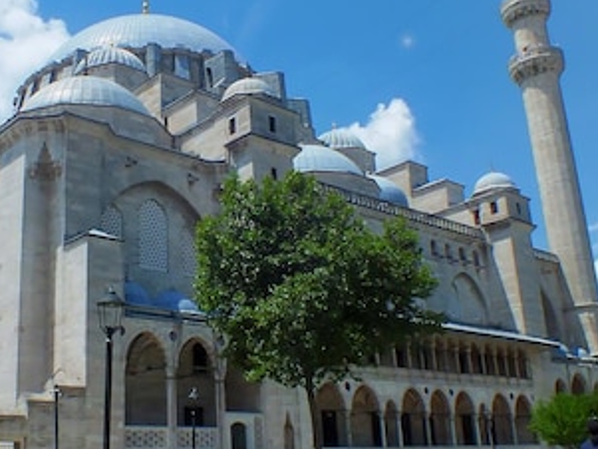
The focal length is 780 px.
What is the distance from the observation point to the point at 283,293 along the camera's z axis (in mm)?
21763

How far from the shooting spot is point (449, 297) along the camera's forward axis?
48.1 m

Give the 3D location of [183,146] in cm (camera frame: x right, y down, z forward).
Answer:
(-582, -396, 3879)

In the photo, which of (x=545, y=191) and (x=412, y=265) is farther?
(x=545, y=191)

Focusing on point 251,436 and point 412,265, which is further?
point 251,436

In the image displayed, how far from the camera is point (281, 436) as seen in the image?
30568 mm

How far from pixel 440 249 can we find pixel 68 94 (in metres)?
24.7

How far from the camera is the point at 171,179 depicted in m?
33.1

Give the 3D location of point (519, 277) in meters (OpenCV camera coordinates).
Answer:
(13.30, 3.19, 50.32)

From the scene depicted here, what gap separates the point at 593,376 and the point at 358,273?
3411 centimetres

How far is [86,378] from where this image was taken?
25.4 m

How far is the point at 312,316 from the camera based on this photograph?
21705 mm

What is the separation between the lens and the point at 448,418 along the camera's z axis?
40.6 m

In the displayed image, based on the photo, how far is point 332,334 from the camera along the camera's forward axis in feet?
73.2

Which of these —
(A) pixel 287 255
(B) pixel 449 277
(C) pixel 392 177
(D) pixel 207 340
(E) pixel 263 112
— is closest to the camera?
(A) pixel 287 255

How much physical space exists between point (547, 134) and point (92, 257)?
3298 cm

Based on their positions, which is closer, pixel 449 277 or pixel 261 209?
pixel 261 209

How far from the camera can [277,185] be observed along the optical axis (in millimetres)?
23925

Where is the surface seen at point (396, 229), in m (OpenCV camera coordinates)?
(2.88, 0.14, 24.35)

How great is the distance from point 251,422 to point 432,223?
21.9 meters

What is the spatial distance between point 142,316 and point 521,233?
31184 mm

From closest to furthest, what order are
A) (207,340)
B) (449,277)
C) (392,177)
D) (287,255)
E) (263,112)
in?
(287,255)
(207,340)
(263,112)
(449,277)
(392,177)

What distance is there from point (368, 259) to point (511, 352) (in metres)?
26.1
